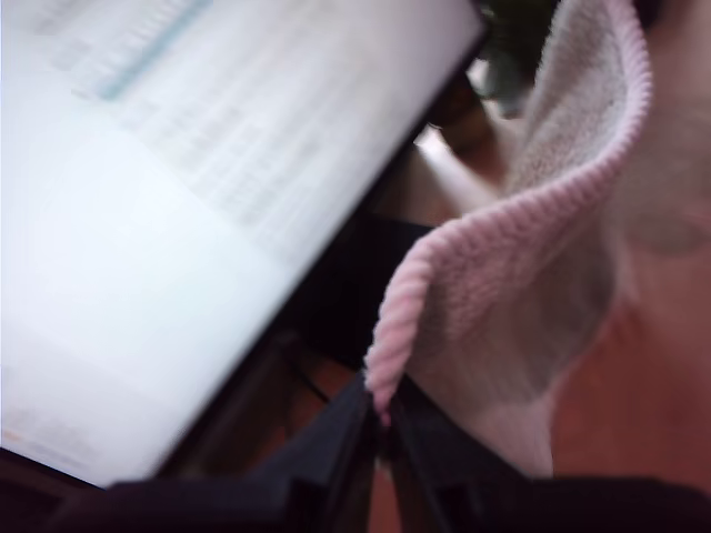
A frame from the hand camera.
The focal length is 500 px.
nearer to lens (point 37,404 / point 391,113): point 37,404
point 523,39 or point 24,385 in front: point 24,385
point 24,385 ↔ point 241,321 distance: 14.4 centimeters
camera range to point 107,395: 33.9 centimeters
